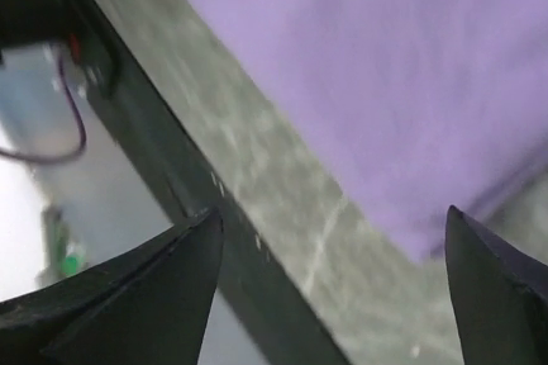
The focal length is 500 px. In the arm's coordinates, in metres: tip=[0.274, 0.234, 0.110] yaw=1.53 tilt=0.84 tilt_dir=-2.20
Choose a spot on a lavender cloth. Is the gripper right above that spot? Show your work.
Lavender cloth: pixel (447, 15)
Where the gripper would land: (460, 147)
Error right in the picture ≈ -0.010 m
Error up in the picture ≈ 0.050 m
Picture right, in the arm's axes = (cos(yaw), sin(yaw)) = (cos(1.53), sin(1.53)) = (0.041, 0.999)
Picture up, in the arm's axes = (-sin(yaw), cos(yaw)) = (-0.999, 0.041)
Move = error right · picture right + error up · picture up = -0.010 · (0.041, 0.999) + 0.050 · (-0.999, 0.041) = (-0.050, -0.008) m
New position = tip + move = (0.274, 0.234) + (-0.050, -0.008) = (0.224, 0.226) m
Distance to move = √((-0.050)² + (-0.008)²) = 0.051 m
Lined up (within 0.02 m)? 0.051 ≥ 0.02, so no
